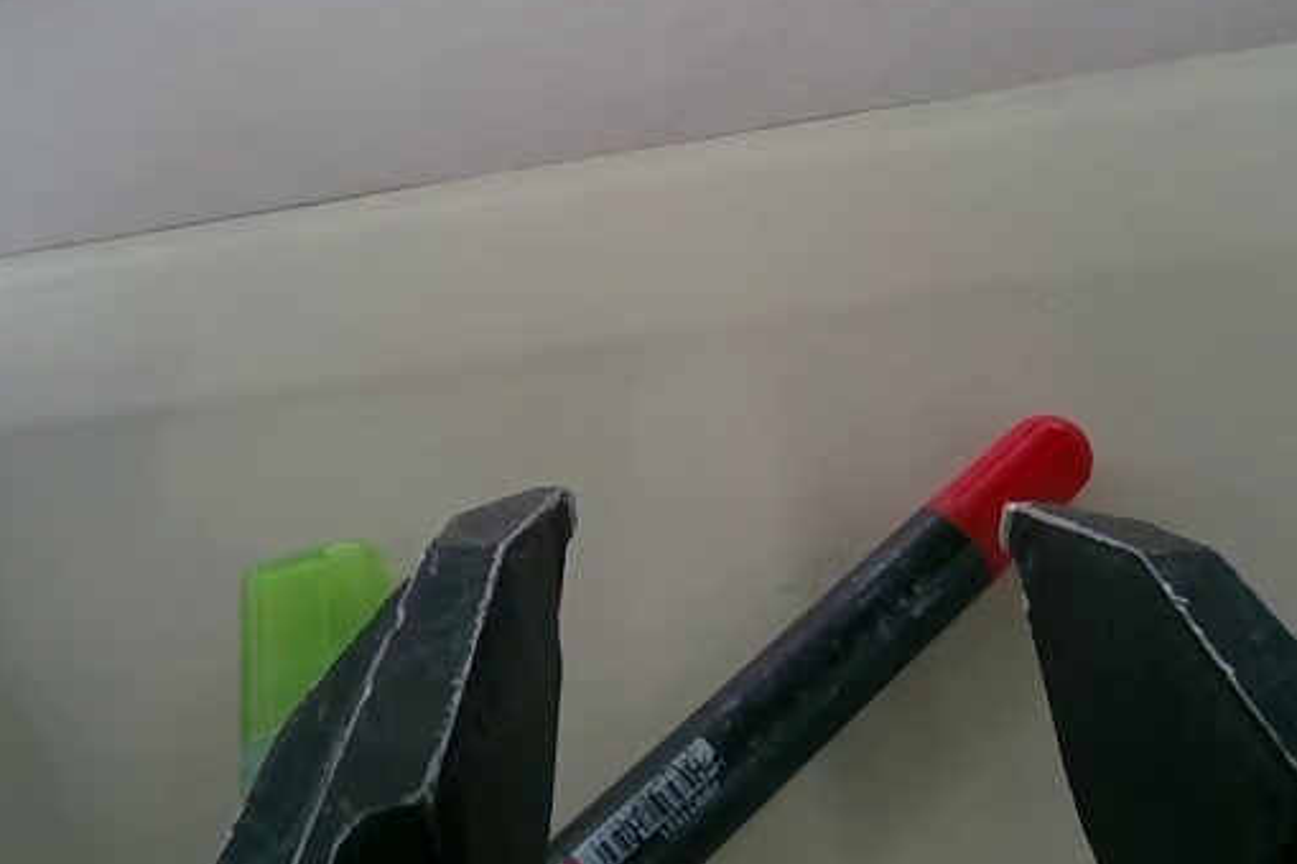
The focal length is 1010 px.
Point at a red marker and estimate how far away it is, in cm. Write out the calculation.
Location: (803, 702)
Edge pixels: (772, 639), (850, 720)
Span in pixels = sqrt((850 - 772)^2 + (720 - 639)^2) = 112 px
Physical span ≈ 1.8 cm
Distance = focal length * physical span / span in pixels = 1010 * 1.8 / 112 = 16.2 cm
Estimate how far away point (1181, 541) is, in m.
0.08
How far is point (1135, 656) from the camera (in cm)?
7.7
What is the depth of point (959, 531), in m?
0.17
